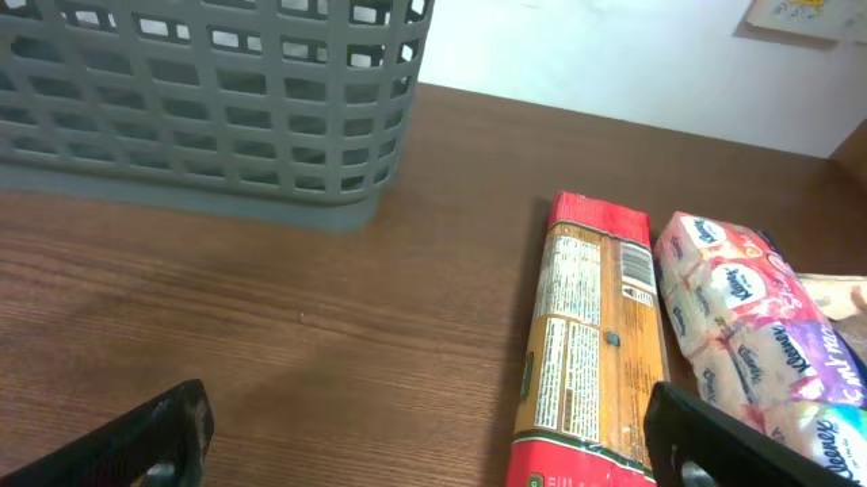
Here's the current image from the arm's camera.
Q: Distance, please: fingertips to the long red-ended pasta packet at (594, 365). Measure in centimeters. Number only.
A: 18.4
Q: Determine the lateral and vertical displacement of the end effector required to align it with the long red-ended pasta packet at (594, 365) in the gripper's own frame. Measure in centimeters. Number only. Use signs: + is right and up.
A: [9.3, -9.7]
